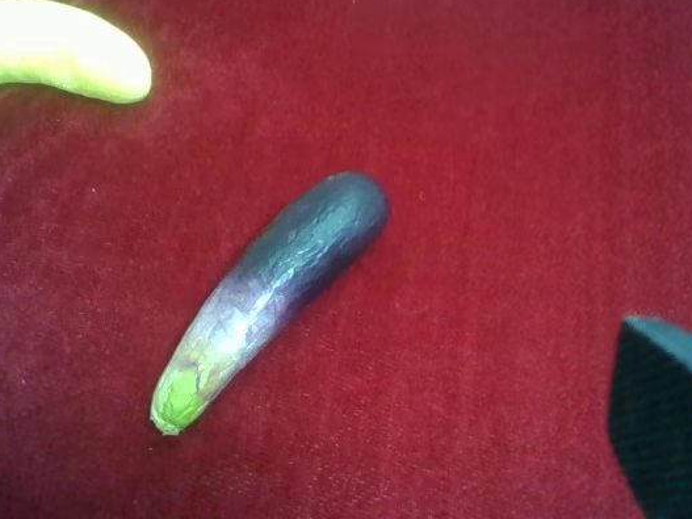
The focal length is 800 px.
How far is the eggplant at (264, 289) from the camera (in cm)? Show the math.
True size: about 14.6 cm
Endpoints: (151, 404), (372, 181)
Apparent size = sqrt((372 - 151)^2 + (404 - 181)^2) = 314 px
Distance from the camera = focal length * true size / apparent size = 800 * 14.6 / 314 = 37.2 cm
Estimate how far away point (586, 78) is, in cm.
46.9
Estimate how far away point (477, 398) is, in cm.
36.5
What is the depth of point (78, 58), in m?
0.454
